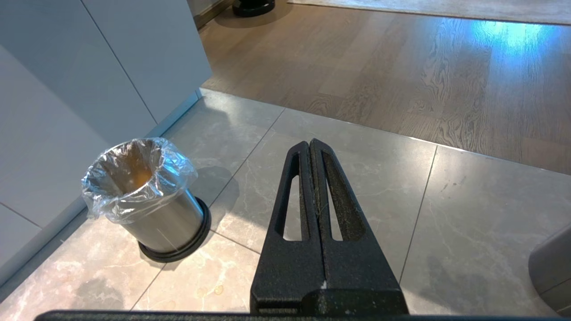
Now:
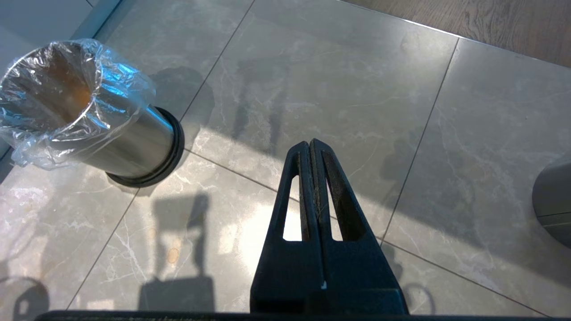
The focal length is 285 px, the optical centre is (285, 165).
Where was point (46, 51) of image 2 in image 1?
[128, 145]
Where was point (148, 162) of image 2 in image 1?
[178, 239]
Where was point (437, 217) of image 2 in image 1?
[440, 293]
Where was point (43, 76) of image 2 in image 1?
[121, 162]
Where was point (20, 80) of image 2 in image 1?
[105, 164]
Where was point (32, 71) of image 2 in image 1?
[115, 158]
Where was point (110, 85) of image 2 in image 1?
[168, 166]
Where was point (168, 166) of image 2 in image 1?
[194, 243]
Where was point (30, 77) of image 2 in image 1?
[112, 162]
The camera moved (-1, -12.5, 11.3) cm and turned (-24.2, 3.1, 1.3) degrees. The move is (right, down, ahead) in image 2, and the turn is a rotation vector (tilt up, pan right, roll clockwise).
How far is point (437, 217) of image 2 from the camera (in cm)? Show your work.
Match in image 1: (440, 293)
Lens distortion: small
With the camera's turn undone = (440, 293) rotated by (24.2, -3.1, -1.3) degrees = (410, 161)
Disparity in y = 161 − 217 = -56 px
Pixels from centre = 161 − 165 = -4 px
Depth = (focal length × move down − pixels from centre × move ahead) / disparity = (285 × (-12.5) − (-4) × 11.3) / (-56) = (-3562.5 − (-45.2)) / (-56) = -3517.3 / (-56) = 62.8 cm
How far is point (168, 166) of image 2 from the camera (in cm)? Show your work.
Match in image 1: (194, 243)
Lens distortion: small
With the camera's turn undone = (194, 243) rotated by (24.2, -3.1, -1.3) degrees = (180, 123)
Disparity in y = 123 − 166 = -43 px
Pixels from centre = 123 − 165 = -42 px
Depth = (focal length × move down − pixels from centre × move ahead) / disparity = (285 × (-12.5) − (-42) × 11.3) / (-43) = (-3562.5 − (-474.6)) / (-43) = -3087.9 / (-43) = 71.8 cm
